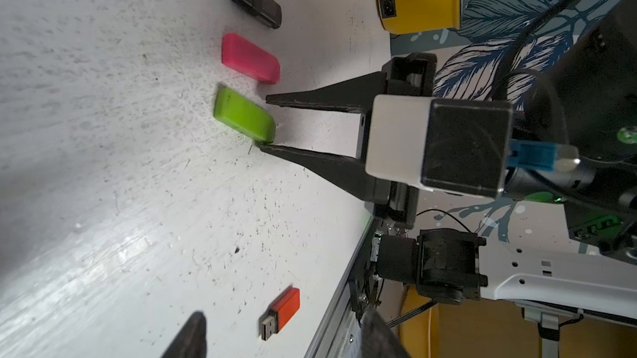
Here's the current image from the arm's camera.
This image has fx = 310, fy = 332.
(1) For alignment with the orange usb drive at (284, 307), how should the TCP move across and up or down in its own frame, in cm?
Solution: right 0.2 centimetres, down 12.8 centimetres
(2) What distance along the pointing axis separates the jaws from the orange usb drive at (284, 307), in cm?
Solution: ~10.2 centimetres
